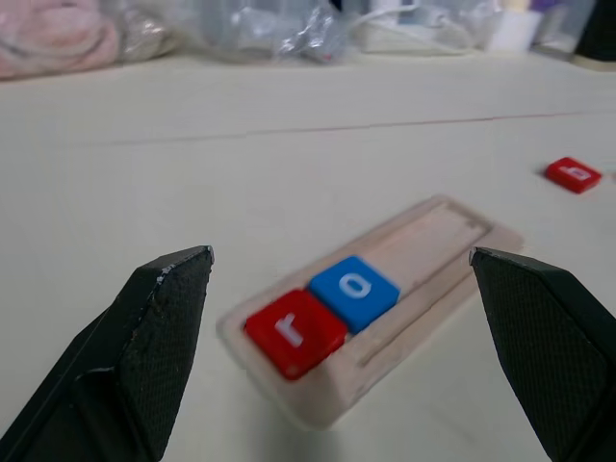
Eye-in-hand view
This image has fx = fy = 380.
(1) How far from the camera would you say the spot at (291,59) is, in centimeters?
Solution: 47.9 centimeters
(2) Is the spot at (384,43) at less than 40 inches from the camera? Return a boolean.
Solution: true
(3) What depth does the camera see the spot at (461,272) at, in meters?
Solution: 0.201 meters
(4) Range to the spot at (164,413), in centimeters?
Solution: 7.0 centimeters
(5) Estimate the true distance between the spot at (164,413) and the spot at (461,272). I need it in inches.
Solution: 6.7 inches
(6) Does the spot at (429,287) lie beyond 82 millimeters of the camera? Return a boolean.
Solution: true
